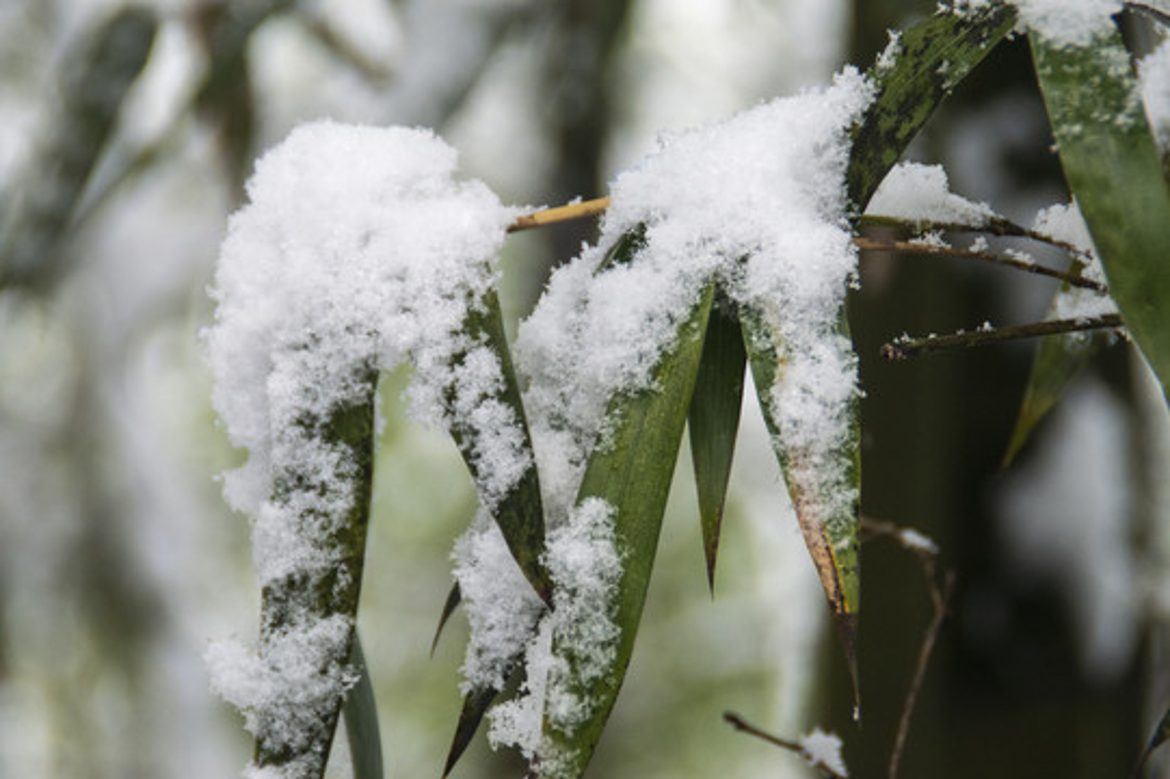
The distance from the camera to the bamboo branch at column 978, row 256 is 11.4 inches.
